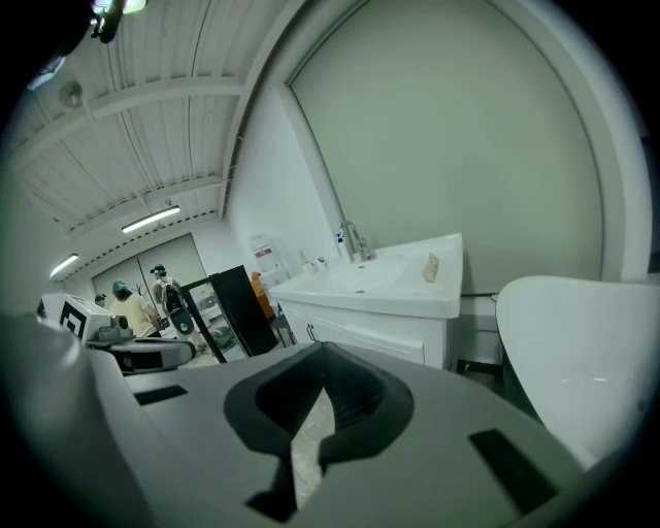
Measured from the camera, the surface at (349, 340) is 22.8in away.
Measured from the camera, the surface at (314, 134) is 41.8in away.
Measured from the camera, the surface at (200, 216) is 135.9in away.
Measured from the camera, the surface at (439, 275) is 15.3in away.
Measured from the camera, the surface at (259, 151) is 55.6in away.
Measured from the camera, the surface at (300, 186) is 45.8in away.
